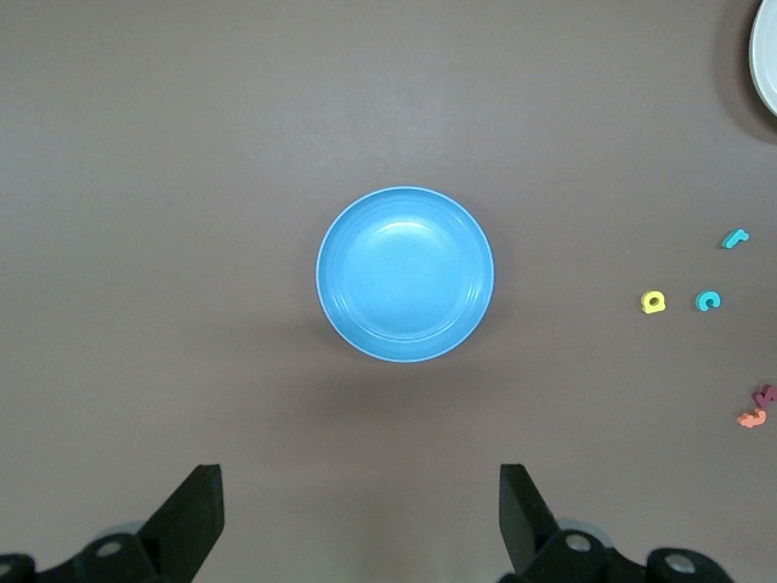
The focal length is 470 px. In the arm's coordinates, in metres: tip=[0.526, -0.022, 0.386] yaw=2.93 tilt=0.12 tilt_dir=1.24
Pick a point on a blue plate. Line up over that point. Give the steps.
Blue plate: pixel (406, 275)
Spot straight below the gripper: (387, 281)
Error right in the picture ≈ 0.022 m
Error up in the picture ≈ 0.008 m
Picture right, in the arm's axes = (cos(yaw), sin(yaw)) = (cos(2.93), sin(2.93)) = (-0.978, 0.210)
Picture up, in the arm's axes = (-sin(yaw), cos(yaw)) = (-0.210, -0.978)
Move = error right × picture right + error up × picture up = 0.022 × (-0.978, 0.210) + 0.008 × (-0.210, -0.978) = (-0.023, -0.003) m
Goal = tip + move = (0.526, -0.022) + (-0.023, -0.003) = (0.503, -0.025) m
Length of the move = √((-0.023)² + (-0.003)²) = 0.023 m
Lined up already (within 0.02 m)? 0.023 ≥ 0.02, so no
